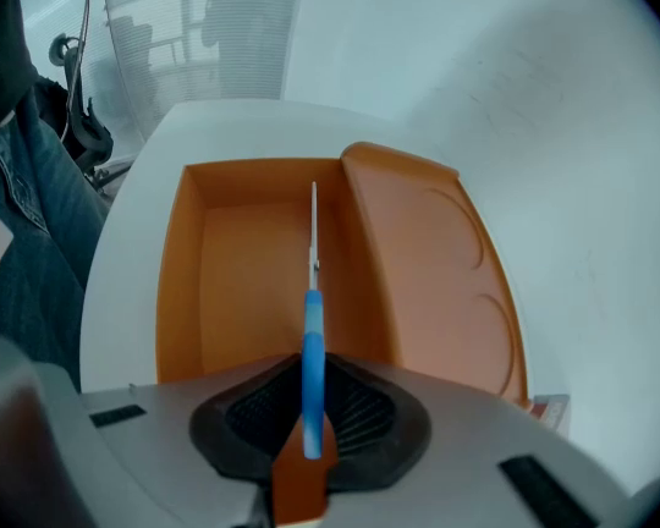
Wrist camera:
Of the orange container at (182, 275) and the spot at (422, 205), which is a longer way from the camera?
the spot at (422, 205)
how far apart the orange container at (182, 275) and the spot at (422, 205)
19.4 centimeters
The spot at (417, 126) — depth?
44.0 centimeters
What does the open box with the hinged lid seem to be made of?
Plastic
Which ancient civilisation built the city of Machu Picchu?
The Inca
Looking at this photo, what's the depth of the spot at (234, 197)?
15.5 centimeters
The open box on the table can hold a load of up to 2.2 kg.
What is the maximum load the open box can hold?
The open box can hold up to 2.2 kg.
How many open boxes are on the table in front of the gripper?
Just one
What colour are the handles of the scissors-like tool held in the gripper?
Blue
